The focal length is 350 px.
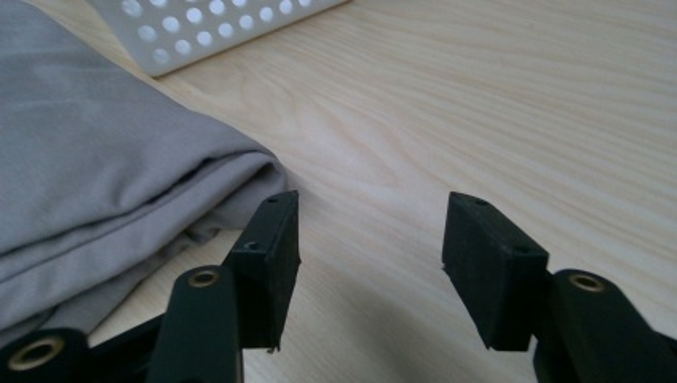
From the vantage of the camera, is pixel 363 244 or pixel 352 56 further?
pixel 352 56

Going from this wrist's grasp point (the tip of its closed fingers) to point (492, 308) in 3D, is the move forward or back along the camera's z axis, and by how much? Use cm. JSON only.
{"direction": "back", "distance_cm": 3.8}

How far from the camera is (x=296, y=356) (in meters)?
0.128

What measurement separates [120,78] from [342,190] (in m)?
0.150

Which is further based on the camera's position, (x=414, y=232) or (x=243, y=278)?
(x=414, y=232)

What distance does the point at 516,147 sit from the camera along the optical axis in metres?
0.170

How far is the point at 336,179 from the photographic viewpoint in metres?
0.169

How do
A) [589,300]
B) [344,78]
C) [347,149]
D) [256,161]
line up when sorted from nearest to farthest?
1. [589,300]
2. [256,161]
3. [347,149]
4. [344,78]

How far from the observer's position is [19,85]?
0.174 meters

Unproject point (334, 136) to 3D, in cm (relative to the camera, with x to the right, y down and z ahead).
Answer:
(-0.2, -2.9, 18.3)

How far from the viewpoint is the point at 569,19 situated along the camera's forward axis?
0.718ft

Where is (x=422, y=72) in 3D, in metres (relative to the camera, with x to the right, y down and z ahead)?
(0.050, -0.070, 0.204)

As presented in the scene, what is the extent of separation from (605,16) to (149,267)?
29.4 centimetres

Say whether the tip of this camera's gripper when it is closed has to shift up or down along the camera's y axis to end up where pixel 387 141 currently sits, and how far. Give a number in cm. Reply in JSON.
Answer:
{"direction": "up", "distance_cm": 3.2}

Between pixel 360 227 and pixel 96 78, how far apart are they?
0.569 feet

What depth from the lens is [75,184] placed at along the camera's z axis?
5.31 inches

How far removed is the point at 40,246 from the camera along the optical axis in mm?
123

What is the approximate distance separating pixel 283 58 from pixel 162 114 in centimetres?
8.5

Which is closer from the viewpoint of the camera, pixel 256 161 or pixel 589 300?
pixel 589 300

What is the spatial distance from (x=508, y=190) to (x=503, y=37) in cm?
11.5

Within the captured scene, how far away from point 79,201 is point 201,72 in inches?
4.77

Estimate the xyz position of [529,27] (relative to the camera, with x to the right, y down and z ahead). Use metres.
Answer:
(0.121, -0.103, 0.218)

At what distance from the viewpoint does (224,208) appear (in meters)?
0.142

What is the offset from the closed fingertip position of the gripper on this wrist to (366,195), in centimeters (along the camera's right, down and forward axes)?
(0.4, -0.5, 5.0)

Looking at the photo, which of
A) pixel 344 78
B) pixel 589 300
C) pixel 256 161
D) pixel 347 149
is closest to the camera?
pixel 589 300

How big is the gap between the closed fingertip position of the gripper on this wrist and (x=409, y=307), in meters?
0.048

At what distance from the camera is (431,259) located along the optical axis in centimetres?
14.3
